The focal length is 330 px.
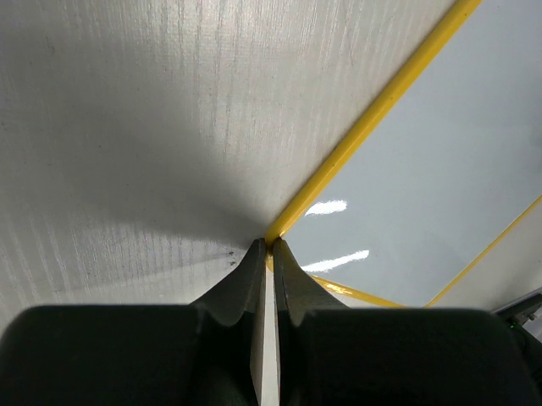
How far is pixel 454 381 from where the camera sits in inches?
1.14

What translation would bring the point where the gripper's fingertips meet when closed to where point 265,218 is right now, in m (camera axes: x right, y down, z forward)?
(0.001, -0.013, -0.005)

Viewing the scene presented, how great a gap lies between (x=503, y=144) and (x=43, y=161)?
0.731 feet

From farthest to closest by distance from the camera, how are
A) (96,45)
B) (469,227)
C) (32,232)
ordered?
(469,227) > (32,232) > (96,45)

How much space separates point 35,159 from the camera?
94mm

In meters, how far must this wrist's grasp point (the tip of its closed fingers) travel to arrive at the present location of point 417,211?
0.10

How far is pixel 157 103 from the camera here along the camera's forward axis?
98mm

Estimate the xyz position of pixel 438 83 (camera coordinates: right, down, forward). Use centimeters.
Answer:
(7.1, -5.1, 13.5)

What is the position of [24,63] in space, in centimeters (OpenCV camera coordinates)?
(-5.8, -3.5, 8.1)

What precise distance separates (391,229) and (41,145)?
0.17m

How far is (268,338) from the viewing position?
201 millimetres

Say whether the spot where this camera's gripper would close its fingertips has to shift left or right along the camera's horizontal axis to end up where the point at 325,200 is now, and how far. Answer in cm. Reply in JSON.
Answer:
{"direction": "right", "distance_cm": 2.9}

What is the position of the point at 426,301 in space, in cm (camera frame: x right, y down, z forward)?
(13.6, 7.9, 28.1)

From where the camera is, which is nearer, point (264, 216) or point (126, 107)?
point (126, 107)

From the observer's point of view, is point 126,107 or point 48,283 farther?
point 48,283

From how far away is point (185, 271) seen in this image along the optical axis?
14.9 centimetres

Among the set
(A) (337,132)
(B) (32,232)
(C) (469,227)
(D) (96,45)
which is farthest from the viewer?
(C) (469,227)

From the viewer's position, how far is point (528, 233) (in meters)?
0.30

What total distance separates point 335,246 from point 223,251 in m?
0.06

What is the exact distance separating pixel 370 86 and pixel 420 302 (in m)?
0.22

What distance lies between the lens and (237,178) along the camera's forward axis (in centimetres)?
12.6

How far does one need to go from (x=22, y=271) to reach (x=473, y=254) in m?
0.29

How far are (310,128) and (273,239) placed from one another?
0.05 meters

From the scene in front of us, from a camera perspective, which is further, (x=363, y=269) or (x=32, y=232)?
(x=363, y=269)

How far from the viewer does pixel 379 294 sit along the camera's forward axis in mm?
235

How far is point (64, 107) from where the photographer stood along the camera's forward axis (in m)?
0.09

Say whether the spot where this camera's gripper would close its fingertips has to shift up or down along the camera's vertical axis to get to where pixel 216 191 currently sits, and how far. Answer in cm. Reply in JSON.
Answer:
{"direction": "up", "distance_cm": 2.3}
